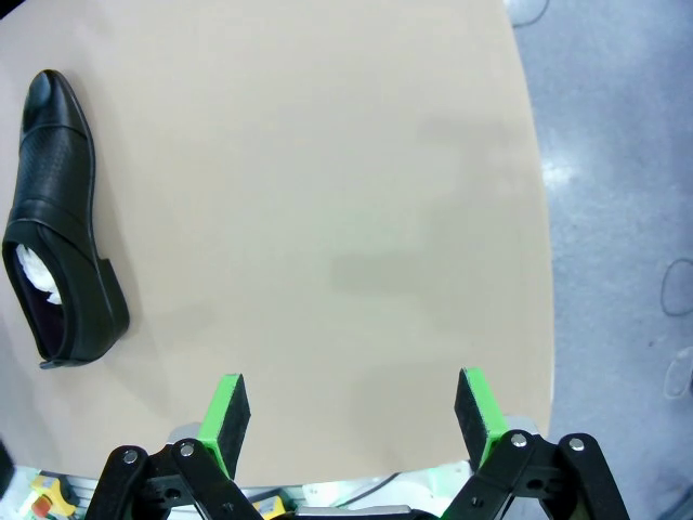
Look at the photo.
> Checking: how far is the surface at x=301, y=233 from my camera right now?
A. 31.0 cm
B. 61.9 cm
A. 31.0 cm
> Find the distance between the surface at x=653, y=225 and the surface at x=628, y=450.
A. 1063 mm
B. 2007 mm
A. 1063 mm
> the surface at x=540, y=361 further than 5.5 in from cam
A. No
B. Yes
B. Yes
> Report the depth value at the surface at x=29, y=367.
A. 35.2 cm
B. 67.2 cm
A. 35.2 cm
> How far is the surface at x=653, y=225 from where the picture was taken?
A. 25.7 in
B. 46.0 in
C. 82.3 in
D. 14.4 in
B. 46.0 in
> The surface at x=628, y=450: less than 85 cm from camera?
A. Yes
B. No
B. No
